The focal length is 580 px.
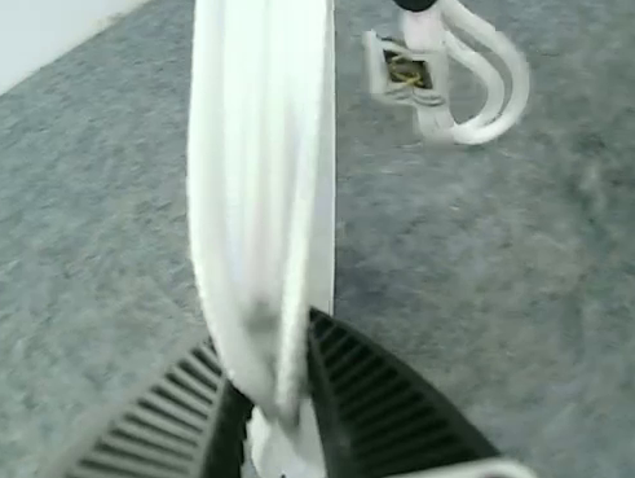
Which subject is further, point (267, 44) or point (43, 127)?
point (43, 127)

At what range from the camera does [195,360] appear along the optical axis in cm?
10.7

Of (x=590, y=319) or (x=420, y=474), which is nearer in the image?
(x=420, y=474)

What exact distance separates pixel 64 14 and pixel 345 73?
0.710ft

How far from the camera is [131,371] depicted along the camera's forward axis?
0.928 ft

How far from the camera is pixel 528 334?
259 mm

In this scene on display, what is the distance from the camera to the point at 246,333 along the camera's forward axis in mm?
111

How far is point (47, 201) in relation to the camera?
336 mm

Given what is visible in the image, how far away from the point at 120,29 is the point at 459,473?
38.5 centimetres

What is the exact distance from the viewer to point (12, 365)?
0.967 feet

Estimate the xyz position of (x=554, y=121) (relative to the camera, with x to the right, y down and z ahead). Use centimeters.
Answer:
(12.3, -6.1, 30.2)

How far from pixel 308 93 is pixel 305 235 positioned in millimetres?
29

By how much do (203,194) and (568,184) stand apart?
0.229 m

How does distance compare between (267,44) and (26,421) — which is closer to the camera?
(267,44)

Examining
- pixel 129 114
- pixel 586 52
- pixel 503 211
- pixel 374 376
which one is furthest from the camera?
pixel 129 114

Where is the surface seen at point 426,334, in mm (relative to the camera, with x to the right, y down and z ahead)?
(49, 43, 267)

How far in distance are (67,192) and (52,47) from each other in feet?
0.473

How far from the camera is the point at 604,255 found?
0.879 ft

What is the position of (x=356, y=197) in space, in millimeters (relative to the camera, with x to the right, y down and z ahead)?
(20, -22, 303)

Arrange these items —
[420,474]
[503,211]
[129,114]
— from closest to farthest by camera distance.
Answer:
[420,474] → [503,211] → [129,114]

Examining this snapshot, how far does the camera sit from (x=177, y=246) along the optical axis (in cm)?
30.9

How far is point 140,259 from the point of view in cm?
30.9

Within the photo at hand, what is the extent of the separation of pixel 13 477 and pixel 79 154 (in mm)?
175
